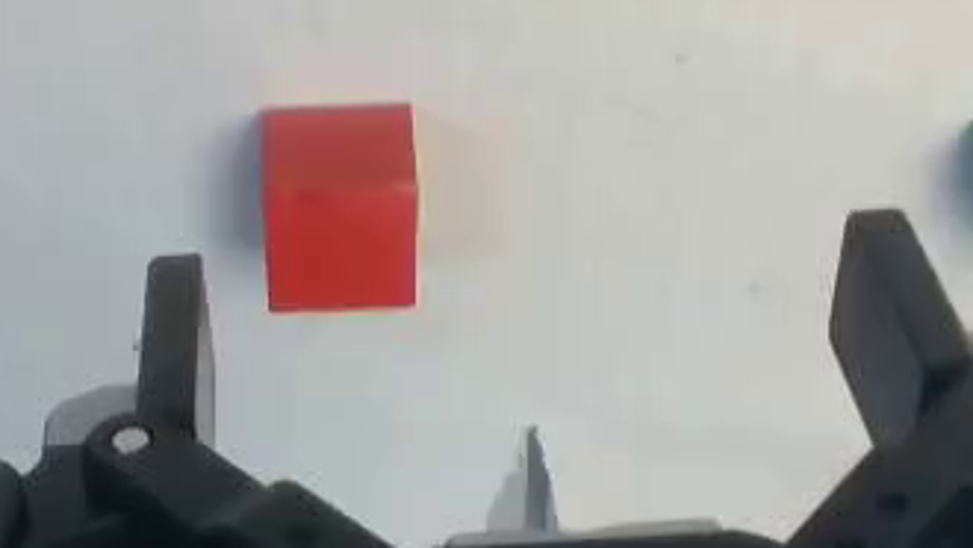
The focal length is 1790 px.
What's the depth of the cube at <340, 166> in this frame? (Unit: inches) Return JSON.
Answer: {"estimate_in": 22.7}
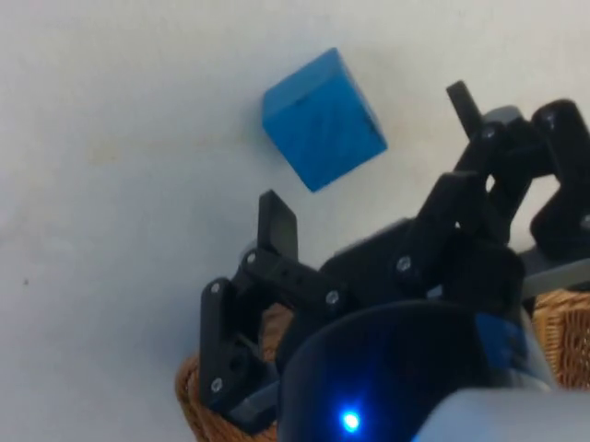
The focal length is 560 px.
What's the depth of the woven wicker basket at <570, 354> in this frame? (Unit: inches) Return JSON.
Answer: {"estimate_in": 16.4}
